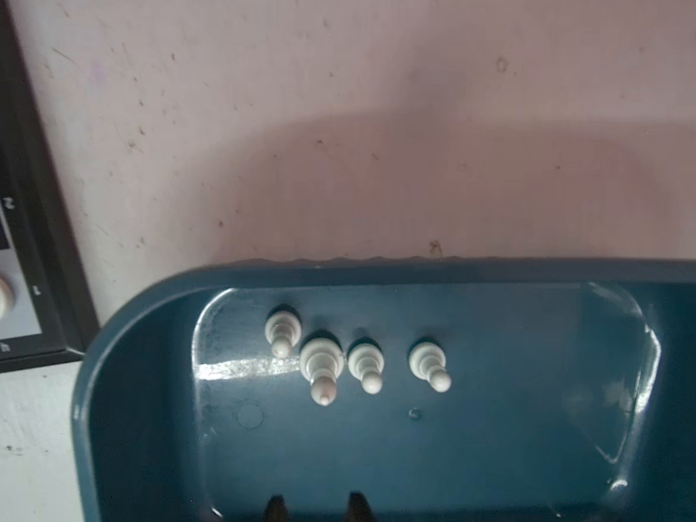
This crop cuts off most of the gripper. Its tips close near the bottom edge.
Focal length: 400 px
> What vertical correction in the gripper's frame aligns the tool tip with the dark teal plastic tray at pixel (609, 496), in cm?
9.2 down
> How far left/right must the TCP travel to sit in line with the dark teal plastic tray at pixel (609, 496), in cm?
15.3 to the right
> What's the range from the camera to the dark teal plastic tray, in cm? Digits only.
20.2
